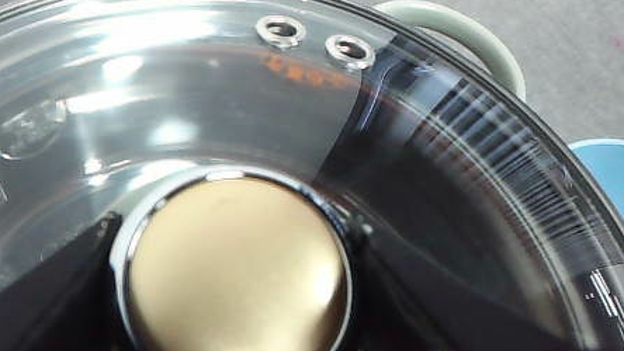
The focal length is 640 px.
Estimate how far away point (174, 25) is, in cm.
20.3
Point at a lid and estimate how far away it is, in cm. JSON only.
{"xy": [156, 117], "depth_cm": 20.5}
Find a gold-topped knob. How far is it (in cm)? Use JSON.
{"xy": [238, 267], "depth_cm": 10.1}
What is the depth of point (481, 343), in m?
0.080
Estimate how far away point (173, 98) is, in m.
0.204
